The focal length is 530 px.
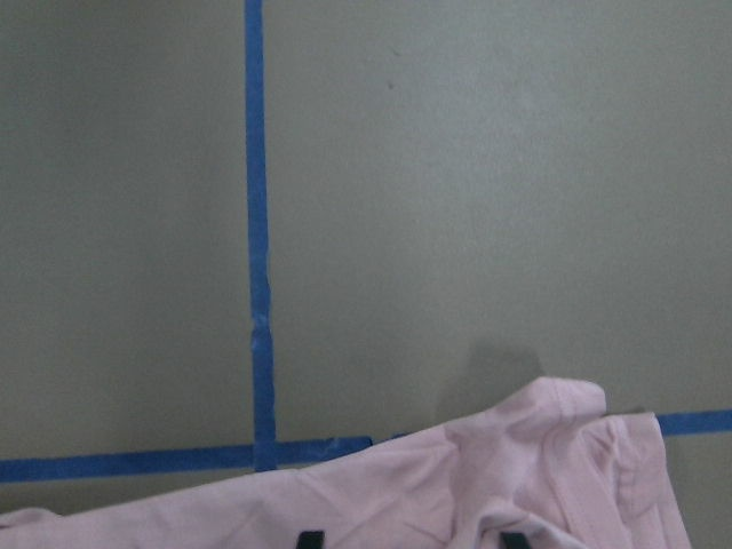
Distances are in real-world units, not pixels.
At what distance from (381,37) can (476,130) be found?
77 mm

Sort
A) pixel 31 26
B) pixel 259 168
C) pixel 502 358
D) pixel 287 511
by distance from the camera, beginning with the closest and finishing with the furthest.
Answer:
pixel 287 511, pixel 502 358, pixel 259 168, pixel 31 26

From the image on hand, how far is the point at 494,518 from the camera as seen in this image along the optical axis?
0.211 meters

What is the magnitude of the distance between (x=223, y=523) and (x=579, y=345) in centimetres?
18.0

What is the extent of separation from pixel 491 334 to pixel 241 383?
120 mm

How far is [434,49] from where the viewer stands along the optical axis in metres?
0.294

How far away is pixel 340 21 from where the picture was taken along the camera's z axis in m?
0.299

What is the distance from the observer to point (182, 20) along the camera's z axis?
297mm

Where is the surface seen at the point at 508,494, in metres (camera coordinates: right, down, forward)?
(0.059, 0.093, 0.220)

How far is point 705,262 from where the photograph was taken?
265 millimetres

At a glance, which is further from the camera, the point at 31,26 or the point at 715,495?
the point at 31,26

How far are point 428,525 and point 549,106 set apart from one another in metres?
0.219

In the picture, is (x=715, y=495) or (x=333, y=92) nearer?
(x=715, y=495)

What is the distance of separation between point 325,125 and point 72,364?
0.171 m

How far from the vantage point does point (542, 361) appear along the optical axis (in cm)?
25.1

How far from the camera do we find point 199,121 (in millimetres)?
281

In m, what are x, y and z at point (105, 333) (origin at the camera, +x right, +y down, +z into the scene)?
(-0.124, 0.029, 0.250)

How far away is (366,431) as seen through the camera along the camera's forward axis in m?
0.242

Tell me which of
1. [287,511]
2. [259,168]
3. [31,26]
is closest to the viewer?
[287,511]

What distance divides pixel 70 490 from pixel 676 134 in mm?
346

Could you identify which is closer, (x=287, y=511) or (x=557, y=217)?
(x=287, y=511)

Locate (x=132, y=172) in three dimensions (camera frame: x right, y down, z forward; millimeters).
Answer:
(-121, -52, 272)

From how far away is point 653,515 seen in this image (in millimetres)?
232
